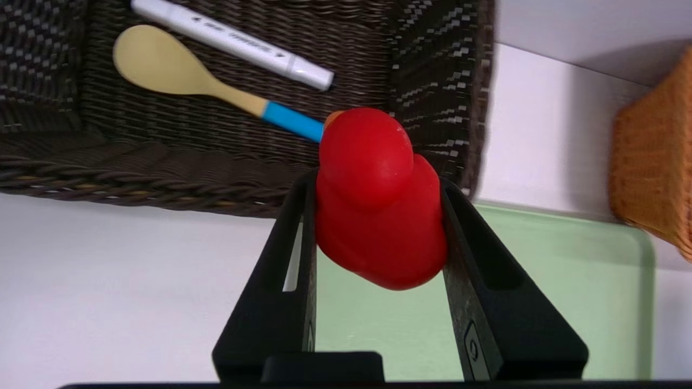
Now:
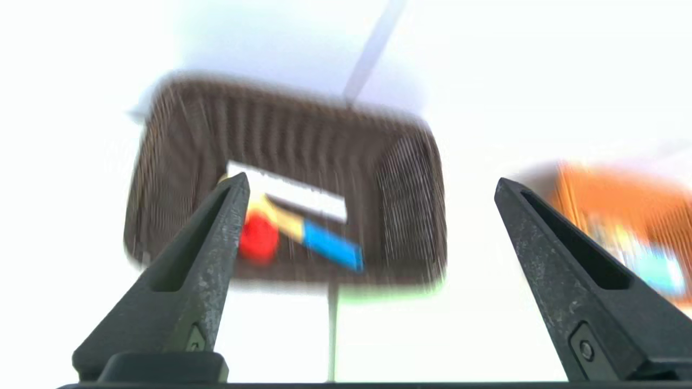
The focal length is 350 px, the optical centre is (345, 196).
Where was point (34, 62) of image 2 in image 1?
out of view
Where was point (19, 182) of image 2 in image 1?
out of view
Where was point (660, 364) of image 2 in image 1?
on the gripper
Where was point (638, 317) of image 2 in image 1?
on the gripper
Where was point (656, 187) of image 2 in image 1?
out of view
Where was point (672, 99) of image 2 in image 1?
out of view
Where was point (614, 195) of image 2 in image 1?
out of view
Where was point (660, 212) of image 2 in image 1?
out of view
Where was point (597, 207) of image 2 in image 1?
out of view
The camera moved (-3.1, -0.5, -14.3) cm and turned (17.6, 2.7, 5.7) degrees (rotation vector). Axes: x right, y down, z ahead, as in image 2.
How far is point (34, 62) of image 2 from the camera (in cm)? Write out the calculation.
Same point in image 1: out of view, so can't triangulate
Estimated depth ≈ 35.4 cm
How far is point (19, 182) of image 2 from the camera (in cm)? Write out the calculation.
Same point in image 1: out of view, so can't triangulate
Estimated depth ≈ 36.3 cm
